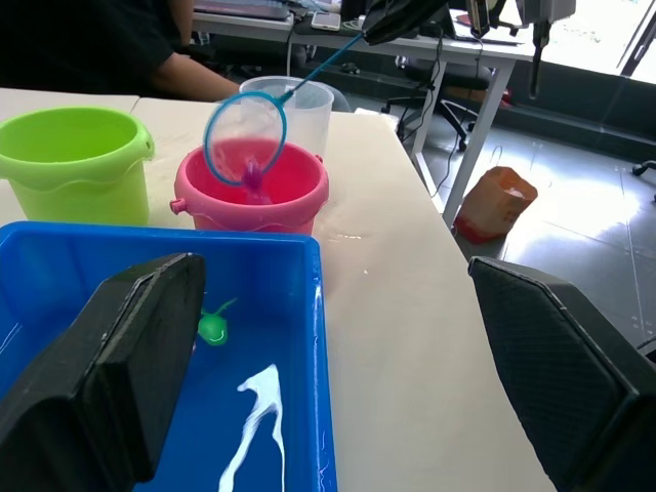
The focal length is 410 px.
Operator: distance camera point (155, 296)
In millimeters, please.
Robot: 70 millimeters
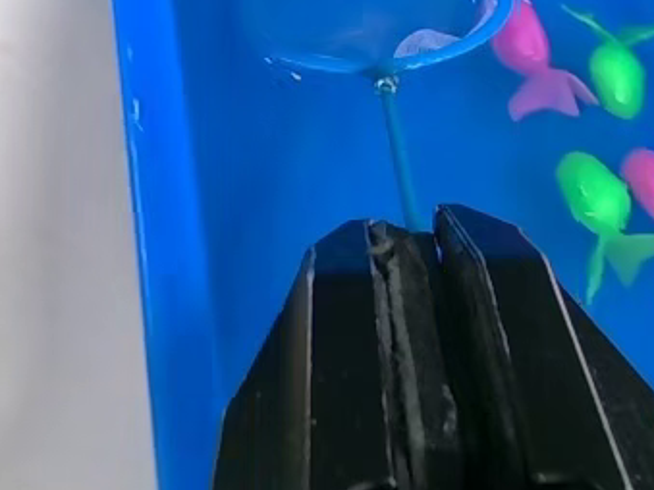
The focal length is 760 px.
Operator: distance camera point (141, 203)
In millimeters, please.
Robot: 127 millimeters
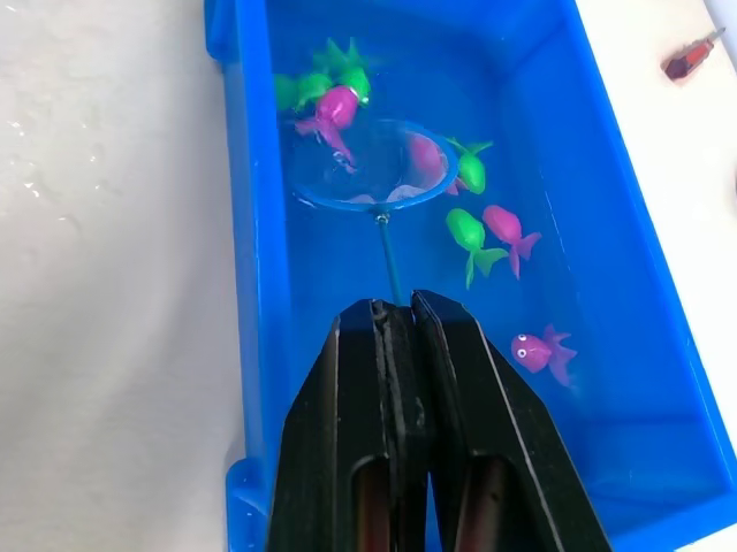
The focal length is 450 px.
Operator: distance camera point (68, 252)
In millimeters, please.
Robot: 165 millimeters
